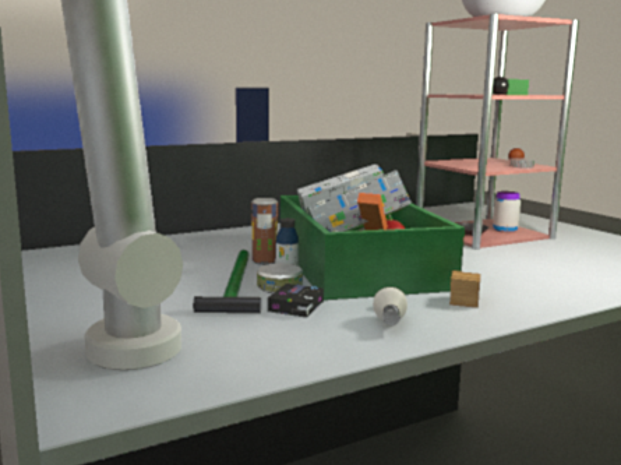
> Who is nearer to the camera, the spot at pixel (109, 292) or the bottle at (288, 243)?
Comparing the spot at pixel (109, 292) and the bottle at (288, 243), the smaller distance from the camera belongs to the spot at pixel (109, 292).
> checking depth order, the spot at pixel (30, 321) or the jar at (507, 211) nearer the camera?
Comparing how far the spot at pixel (30, 321) and the jar at (507, 211) are from the camera, the nearer is the spot at pixel (30, 321).
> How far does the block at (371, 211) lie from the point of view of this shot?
The block at (371, 211) has a depth from the camera of 1.163 metres.
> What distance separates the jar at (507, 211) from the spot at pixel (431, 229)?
The estimated distance from the spot at pixel (431, 229) to the jar at (507, 211) is 0.538 metres.
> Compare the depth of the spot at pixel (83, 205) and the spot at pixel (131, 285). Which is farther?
Ranking the spot at pixel (83, 205) and the spot at pixel (131, 285) by depth, the farther comes out as the spot at pixel (83, 205).
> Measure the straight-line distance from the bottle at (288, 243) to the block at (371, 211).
The segment joining the bottle at (288, 243) and the block at (371, 211) has a length of 0.171 metres.
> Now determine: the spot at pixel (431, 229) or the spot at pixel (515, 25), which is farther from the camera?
For the spot at pixel (431, 229) versus the spot at pixel (515, 25), the deeper object is the spot at pixel (515, 25).
